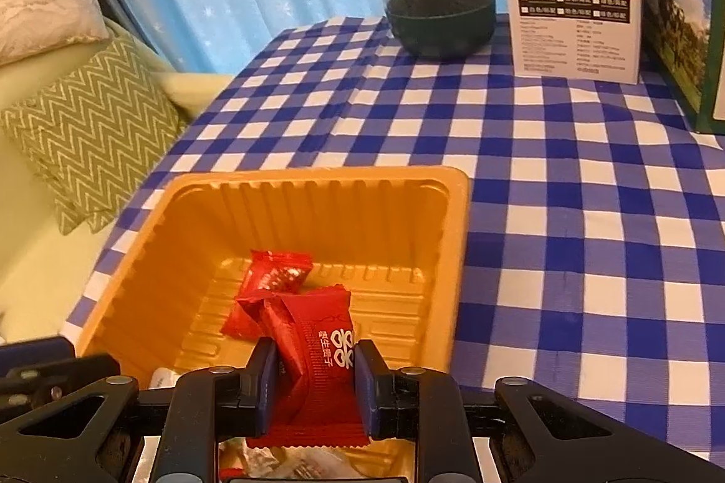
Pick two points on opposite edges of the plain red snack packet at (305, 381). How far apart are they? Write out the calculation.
Real size: about 4.8 cm
Edges: (303, 294), (308, 446)
Size in pixels = sqrt((308 - 303)^2 + (446 - 294)^2) = 152 px
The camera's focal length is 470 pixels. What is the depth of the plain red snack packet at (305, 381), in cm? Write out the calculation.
Depth = focal length * real size / size in pixels = 470 * 4.8 / 152 = 14.8 cm
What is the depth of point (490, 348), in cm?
25.2
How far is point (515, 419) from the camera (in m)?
0.073
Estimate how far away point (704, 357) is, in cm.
19.4
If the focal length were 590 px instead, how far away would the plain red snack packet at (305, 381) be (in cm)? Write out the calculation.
Depth = focal length * real size / size in pixels = 590 * 4.8 / 152 = 18.6 cm
